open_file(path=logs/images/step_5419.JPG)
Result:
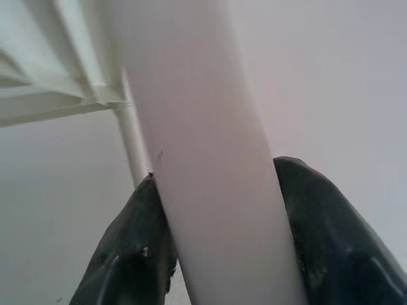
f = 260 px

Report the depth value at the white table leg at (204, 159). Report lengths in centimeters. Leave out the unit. 6.5
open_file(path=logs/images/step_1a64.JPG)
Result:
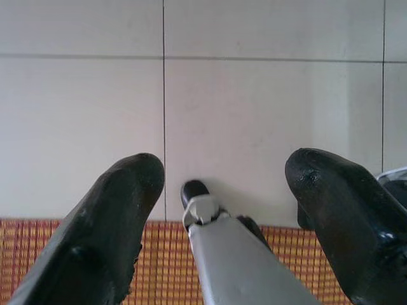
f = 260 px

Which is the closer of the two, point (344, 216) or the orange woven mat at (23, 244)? point (344, 216)
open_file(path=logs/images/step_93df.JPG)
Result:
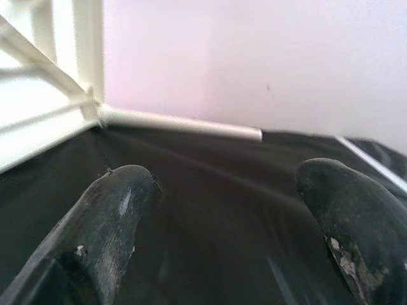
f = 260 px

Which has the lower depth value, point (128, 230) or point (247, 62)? point (128, 230)
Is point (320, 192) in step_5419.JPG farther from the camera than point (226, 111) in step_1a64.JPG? no
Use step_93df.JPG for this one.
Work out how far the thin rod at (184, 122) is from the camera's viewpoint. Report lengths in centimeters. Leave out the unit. 56.8
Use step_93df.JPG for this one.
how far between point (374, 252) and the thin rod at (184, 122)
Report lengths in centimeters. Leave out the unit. 52.2
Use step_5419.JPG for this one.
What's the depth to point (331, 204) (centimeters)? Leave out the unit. 6.2
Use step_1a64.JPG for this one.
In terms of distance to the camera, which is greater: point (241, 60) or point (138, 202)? point (241, 60)
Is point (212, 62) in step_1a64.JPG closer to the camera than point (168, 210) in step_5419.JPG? no
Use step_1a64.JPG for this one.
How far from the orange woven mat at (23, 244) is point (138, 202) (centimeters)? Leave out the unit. 74.2
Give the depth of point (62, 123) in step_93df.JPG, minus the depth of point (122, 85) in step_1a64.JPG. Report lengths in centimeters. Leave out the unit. -21.5
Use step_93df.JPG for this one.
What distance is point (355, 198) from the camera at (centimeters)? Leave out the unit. 7.0
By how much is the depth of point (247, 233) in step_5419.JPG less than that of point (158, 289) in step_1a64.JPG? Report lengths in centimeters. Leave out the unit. 60.2
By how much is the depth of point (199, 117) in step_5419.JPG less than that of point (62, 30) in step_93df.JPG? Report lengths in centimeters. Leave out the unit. 34.2
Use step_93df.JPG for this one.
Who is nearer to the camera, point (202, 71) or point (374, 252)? point (374, 252)
